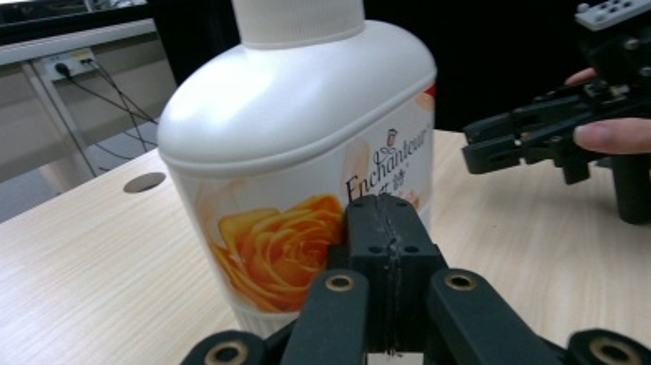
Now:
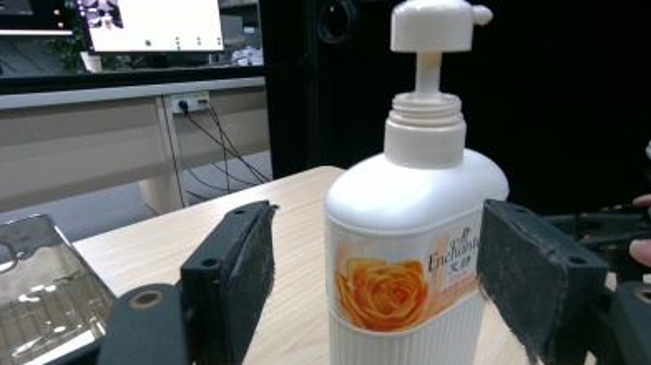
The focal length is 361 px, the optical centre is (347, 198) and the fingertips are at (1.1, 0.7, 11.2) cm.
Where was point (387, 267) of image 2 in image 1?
[283, 218]
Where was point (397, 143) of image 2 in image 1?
[254, 12]
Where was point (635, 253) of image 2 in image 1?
[580, 140]
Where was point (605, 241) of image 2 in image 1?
[546, 134]
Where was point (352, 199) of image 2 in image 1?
[197, 121]
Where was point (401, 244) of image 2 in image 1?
[293, 175]
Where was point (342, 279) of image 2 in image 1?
[222, 252]
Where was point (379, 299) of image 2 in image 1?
[285, 267]
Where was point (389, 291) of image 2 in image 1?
[297, 251]
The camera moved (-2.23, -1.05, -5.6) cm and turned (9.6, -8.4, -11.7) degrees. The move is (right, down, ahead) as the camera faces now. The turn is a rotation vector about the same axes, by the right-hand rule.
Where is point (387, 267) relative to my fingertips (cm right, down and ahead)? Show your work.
Match in image 1: (283, 218)
Lens distortion: small
Without the rotation = (283, 218) rotated by (-9.6, 8.4, 11.7) degrees = (327, 270)
Shift in x = 327 - 387 = -60 px
Pixels from centre = 327 - 347 = -20 px
Depth = (focal length · move right - pixels from centre · move ahead) / shift = (361 · (-2.23) - (-20) · (-5.6)) / (-60) = (-805.03 - 112) / (-60) = -917.03 / (-60) = 15.3 cm
Right of the camera = (x - centre x) · depth / focal length = (387 - 347) · 15.3 / 361 = 1.7 cm
Down from the camera = (y - centre y) · depth / focal length = (267 - 198) · 15.3 / 361 = 2.9 cm
From the fingertips = (right, down, depth) - fingertips = (1.7, 2.9, 15.3) - (1.1, 0.7, 11.2) = (0.6, 2.2, 4.1) cm
If I closed now, would that point be between the fingertips? no
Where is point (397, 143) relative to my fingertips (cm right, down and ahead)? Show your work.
Match in image 1: (254, 12)
Lens distortion: small
Without the rotation = (254, 12) rotated by (-9.6, 8.4, 11.7) degrees = (343, 77)
Shift in y = 77 - 143 = -66 px
Pixels from centre = 77 - 198 = -121 px
Depth = (focal length · move down - pixels from centre · move ahead) / shift = (361 · (-1.05) - (-121) · (-5.6)) / (-66) = (-379.05 - 677.6) / (-66) = -1056.65 / (-66) = 16.0 cm
Right of the camera = (x - centre x) · depth / focal length = (397 - 347) · 16.0 / 361 = 2.2 cm
Down from the camera = (y - centre y) · depth / focal length = (143 - 198) · 16.0 / 361 = -2.4 cm
From the fingertips = (right, down, depth) - fingertips = (2.2, -2.4, 16.0) - (1.1, 0.7, 11.2) = (1.1, -3.1, 4.8) cm
If I closed now, would that point be between the fingertips? no
